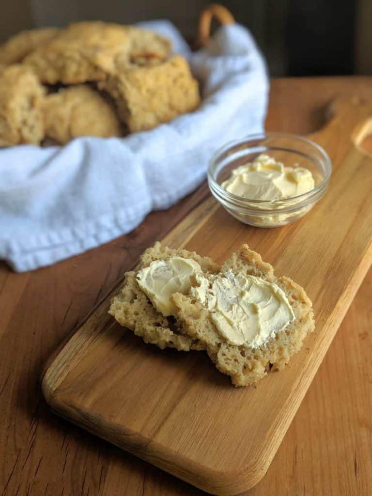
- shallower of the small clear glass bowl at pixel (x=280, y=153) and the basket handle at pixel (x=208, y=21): small clear glass bowl
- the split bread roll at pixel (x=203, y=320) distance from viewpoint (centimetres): 47
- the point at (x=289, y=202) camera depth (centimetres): 53
